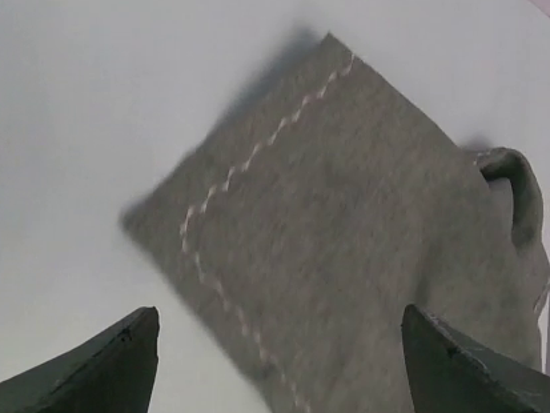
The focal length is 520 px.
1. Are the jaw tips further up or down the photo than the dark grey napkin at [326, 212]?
Down.
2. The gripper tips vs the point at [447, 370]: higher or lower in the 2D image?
Higher.
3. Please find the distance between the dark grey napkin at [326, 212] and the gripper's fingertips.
Roughly 0.195 m.
